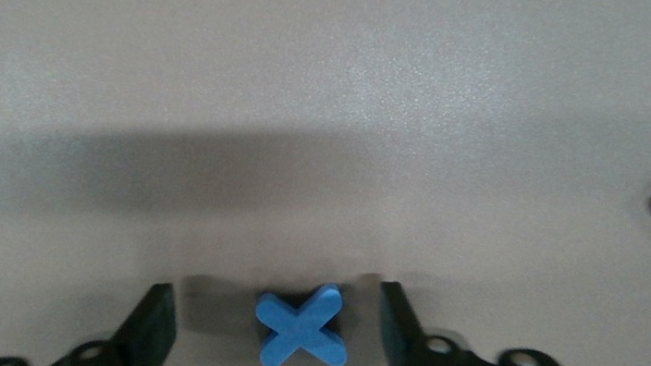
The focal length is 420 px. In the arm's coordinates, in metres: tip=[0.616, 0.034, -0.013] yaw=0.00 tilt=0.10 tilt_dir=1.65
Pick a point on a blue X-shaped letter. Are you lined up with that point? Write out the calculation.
Blue X-shaped letter: pixel (298, 328)
Going straight down, the gripper lands at: (277, 295)
Offset right in the image ≈ 0.008 m
Offset up in the image ≈ -0.007 m
Image right, in the arm's axes = (cos(yaw), sin(yaw)) = (cos(0.00), sin(0.00)) = (1.000, 0.000)
Image up, in the arm's axes = (-sin(yaw), cos(yaw)) = (0.000, 1.000)
Move = offset right * image right + offset up * image up = 0.008 * (1.000, 0.000) + (-0.007) * (0.000, 1.000) = (0.008, -0.007) m
New position = tip + move = (0.616, 0.034) + (0.008, -0.007) = (0.624, 0.027) m
Distance to move = sqrt(0.008^2 + (-0.007)^2) = 0.011 m
Lined up (within 0.02 m)? 0.011 < 0.02, so yes
